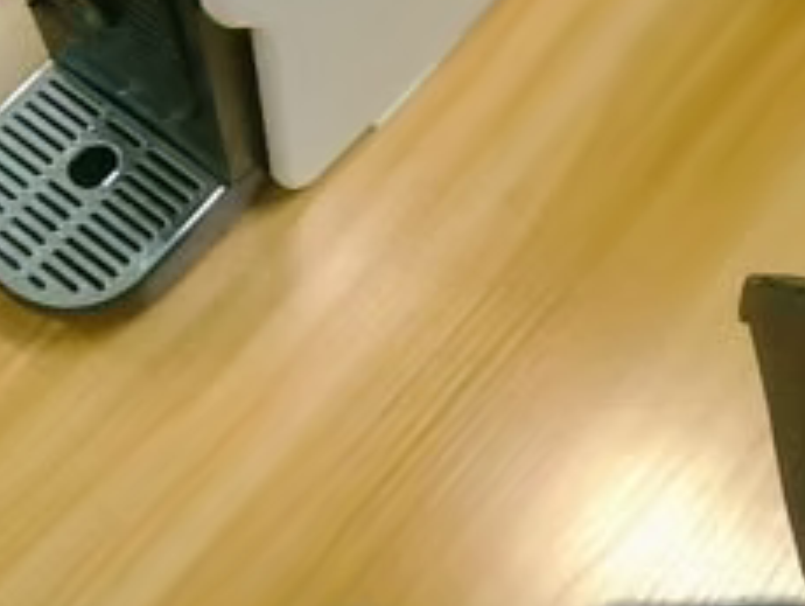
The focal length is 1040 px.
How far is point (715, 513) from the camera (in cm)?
34.0
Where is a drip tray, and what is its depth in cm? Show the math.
Position in the image: (64, 201)
Edges: (14, 291), (138, 122)
Size in pixels = sqrt((138 - 14)^2 + (291 - 122)^2) = 210 px
Physical size: about 7.3 cm
Depth = focal length * physical size / size in pixels = 1040 * 7.3 / 210 = 36.2 cm
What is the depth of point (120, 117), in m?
0.357
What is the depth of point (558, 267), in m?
0.369
